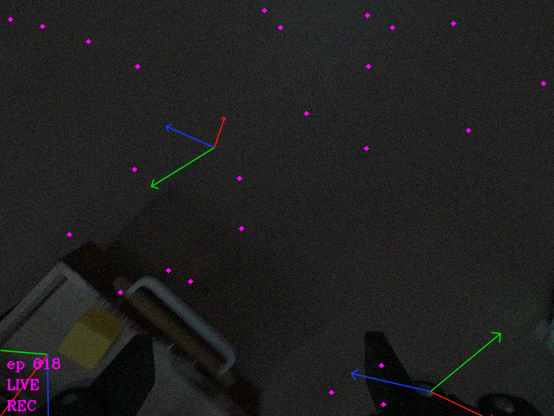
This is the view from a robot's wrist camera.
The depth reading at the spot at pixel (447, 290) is 60 centimetres.
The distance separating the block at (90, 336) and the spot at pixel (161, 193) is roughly 23 centimetres.
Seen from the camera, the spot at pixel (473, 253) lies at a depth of 58 centimetres.
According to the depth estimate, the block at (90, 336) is 45 centimetres from the camera.
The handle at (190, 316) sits 47 centimetres from the camera.
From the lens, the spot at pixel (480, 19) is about 50 centimetres away.
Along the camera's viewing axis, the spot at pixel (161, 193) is 57 centimetres out.
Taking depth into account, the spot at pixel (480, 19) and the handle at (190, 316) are 57 centimetres apart.
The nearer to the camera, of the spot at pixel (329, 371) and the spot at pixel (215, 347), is the spot at pixel (215, 347).
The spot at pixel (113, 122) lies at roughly 55 centimetres from the camera.
